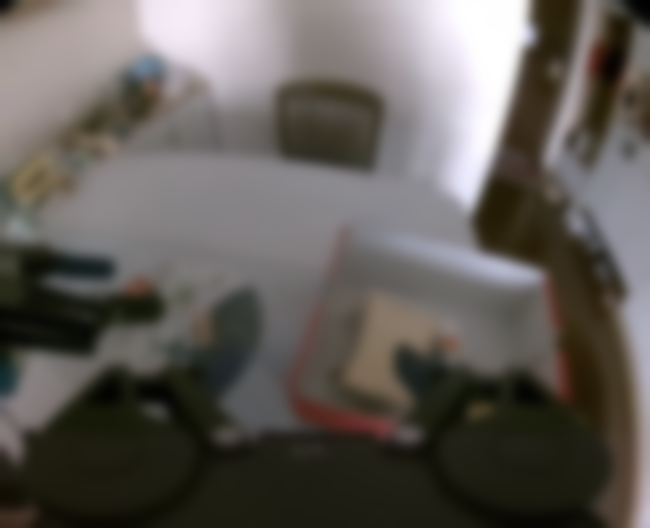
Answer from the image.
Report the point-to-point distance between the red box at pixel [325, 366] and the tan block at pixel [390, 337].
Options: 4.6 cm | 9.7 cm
9.7 cm
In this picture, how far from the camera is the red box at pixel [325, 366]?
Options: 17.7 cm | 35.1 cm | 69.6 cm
35.1 cm
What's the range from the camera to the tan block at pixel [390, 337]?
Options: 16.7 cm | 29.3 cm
29.3 cm
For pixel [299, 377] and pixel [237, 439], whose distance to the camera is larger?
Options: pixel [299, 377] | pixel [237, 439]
pixel [299, 377]
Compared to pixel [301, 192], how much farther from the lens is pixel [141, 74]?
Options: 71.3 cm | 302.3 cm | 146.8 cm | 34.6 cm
34.6 cm
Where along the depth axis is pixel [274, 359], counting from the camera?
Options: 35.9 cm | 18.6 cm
35.9 cm
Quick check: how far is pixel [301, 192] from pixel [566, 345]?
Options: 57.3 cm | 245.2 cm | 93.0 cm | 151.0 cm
151.0 cm
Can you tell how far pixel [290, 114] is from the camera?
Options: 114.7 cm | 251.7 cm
114.7 cm
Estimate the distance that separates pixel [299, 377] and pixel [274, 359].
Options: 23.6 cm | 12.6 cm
12.6 cm
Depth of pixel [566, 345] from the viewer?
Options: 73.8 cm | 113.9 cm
113.9 cm
